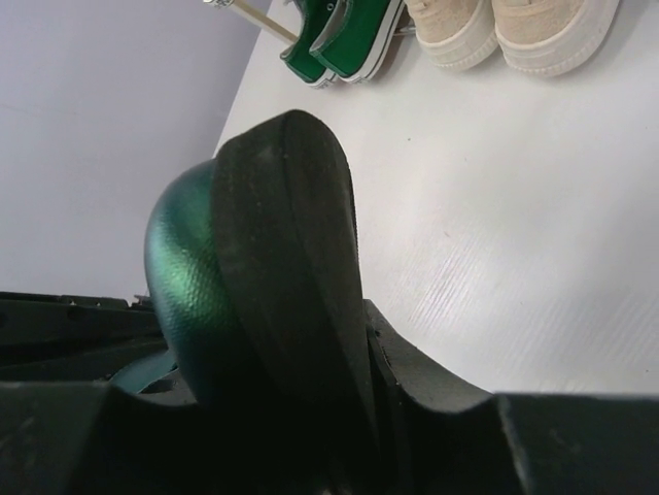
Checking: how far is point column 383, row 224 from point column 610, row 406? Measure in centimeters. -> approximately 44.6 centimeters
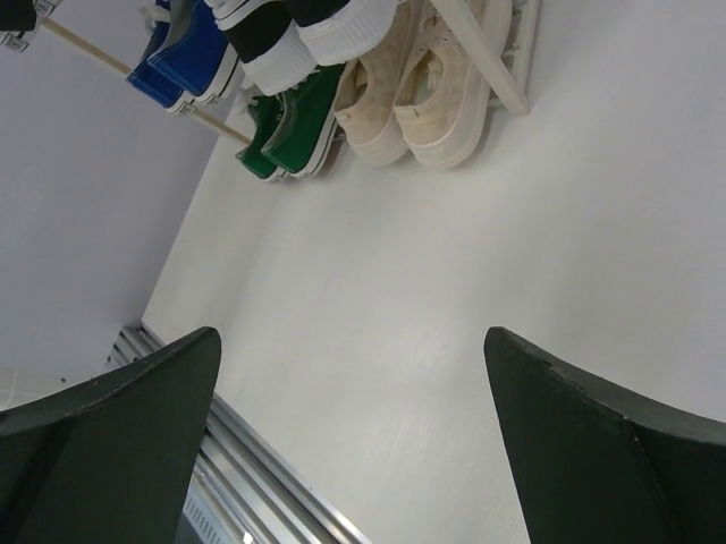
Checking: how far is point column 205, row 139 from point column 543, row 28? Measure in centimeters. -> approximately 69.8 centimeters
